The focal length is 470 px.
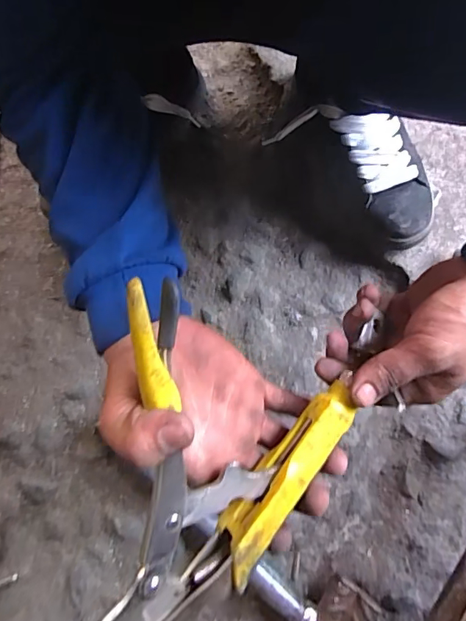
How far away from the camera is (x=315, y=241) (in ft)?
1.90

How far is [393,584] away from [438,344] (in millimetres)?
344

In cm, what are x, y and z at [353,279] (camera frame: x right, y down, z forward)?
(14.7, -4.3, 57.0)

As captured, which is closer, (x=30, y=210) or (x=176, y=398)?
(x=176, y=398)

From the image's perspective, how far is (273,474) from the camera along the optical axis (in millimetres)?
301

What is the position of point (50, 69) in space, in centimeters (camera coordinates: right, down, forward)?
(-11.9, -15.9, 29.1)

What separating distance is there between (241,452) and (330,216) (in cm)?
35.5

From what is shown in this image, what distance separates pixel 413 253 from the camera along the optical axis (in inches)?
21.37

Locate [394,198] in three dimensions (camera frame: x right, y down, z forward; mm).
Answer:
(178, -125, 496)

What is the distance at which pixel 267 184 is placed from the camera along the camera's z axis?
0.60 metres

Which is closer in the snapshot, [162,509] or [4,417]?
[162,509]

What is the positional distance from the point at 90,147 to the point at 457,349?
0.864ft

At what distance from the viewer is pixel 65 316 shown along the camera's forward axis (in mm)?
600

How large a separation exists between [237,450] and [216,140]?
43.5cm

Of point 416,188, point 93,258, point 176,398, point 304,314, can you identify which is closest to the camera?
point 176,398

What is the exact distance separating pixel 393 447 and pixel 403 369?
0.29m

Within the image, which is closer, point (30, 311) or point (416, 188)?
point (416, 188)

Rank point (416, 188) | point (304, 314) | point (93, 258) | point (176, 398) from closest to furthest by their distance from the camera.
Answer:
point (176, 398) → point (93, 258) → point (416, 188) → point (304, 314)

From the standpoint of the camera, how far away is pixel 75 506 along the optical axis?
1.878ft

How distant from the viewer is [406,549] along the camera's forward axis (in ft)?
1.73

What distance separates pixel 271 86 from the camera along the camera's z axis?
0.61m

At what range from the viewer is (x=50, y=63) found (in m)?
0.29

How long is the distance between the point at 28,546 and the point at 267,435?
1.205 feet
